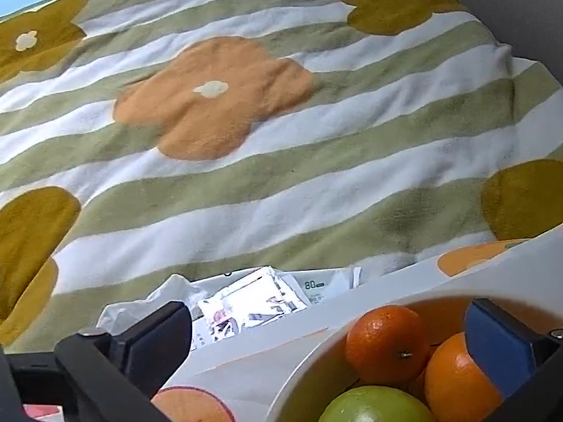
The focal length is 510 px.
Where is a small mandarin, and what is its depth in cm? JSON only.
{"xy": [386, 345], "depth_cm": 21.7}
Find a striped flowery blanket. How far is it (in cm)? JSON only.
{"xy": [214, 102], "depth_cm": 70.5}
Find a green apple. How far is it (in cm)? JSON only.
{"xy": [378, 420], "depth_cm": 19.0}
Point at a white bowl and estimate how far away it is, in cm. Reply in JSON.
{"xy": [294, 393], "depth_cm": 21.7}
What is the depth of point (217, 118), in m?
0.68
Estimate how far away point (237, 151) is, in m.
0.64
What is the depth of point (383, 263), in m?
0.51
